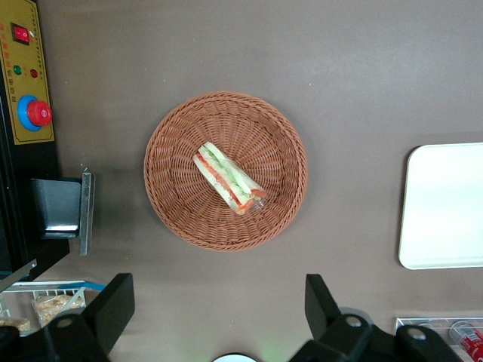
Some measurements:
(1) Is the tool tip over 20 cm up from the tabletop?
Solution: Yes
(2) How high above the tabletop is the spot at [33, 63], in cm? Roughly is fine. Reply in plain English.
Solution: It's 5 cm up.
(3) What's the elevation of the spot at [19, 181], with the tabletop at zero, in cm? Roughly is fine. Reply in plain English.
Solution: Its height is 11 cm.
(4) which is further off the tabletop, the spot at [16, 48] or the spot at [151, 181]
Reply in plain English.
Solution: The spot at [16, 48] is higher.
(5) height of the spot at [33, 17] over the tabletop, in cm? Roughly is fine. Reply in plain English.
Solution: It's 3 cm up.
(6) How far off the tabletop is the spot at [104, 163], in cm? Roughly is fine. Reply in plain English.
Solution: Its height is 0 cm.
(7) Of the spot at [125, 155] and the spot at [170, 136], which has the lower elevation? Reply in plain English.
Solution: The spot at [125, 155] is lower.
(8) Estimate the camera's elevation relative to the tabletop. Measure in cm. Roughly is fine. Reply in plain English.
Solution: It's 57 cm up.
